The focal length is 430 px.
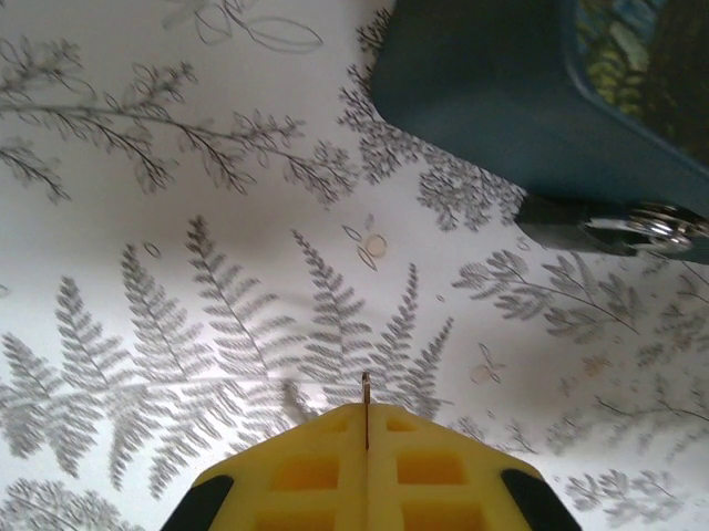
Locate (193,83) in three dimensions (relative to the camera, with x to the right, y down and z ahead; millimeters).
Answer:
(-44, -49, 114)

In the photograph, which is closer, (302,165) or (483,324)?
(302,165)

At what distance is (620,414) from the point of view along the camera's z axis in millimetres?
214

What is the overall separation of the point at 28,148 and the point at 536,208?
0.153 meters

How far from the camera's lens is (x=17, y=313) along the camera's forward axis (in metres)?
0.113

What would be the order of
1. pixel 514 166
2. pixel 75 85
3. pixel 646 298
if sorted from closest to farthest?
pixel 75 85, pixel 514 166, pixel 646 298

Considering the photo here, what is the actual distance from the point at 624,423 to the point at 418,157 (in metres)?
0.179

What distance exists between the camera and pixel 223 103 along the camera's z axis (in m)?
0.118

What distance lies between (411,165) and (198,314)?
0.082 m

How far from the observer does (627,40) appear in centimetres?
6.4

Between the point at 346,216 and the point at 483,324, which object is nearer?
the point at 346,216

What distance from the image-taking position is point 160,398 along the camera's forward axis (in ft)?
0.431

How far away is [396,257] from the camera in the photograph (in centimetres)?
14.8

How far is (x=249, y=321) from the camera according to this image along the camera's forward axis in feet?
0.445

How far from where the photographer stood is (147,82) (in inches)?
4.34

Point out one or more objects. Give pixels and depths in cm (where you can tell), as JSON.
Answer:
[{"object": "flowery desk", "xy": [167, 278], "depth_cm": 12.4}, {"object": "padlock", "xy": [565, 221], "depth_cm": 14.1}, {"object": "blue box", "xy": [487, 100], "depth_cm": 8.5}, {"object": "key", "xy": [366, 392]}]

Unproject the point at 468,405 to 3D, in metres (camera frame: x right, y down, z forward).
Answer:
(0.045, 0.057, 0.176)

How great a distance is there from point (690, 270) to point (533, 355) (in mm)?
96
